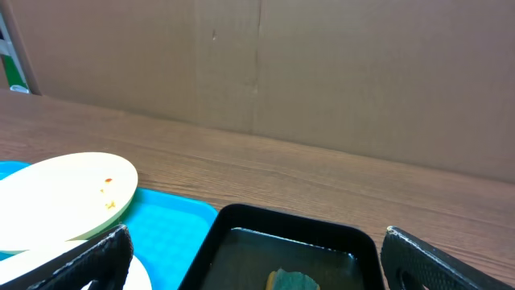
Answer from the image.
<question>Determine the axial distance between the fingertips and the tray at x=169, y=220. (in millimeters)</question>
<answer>roughly 210 mm</answer>
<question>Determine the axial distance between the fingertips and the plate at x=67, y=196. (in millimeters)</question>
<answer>roughly 237 mm</answer>
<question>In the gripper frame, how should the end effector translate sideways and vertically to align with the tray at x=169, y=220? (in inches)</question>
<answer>left: 4.7 in, then down: 6.8 in</answer>
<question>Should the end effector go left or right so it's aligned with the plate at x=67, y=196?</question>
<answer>left</answer>
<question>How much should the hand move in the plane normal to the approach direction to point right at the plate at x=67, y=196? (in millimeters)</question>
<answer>left: 275 mm, then down: 154 mm</answer>
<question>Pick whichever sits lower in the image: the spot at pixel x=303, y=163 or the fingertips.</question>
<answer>the fingertips</answer>
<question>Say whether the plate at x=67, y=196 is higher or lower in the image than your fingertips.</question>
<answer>higher</answer>
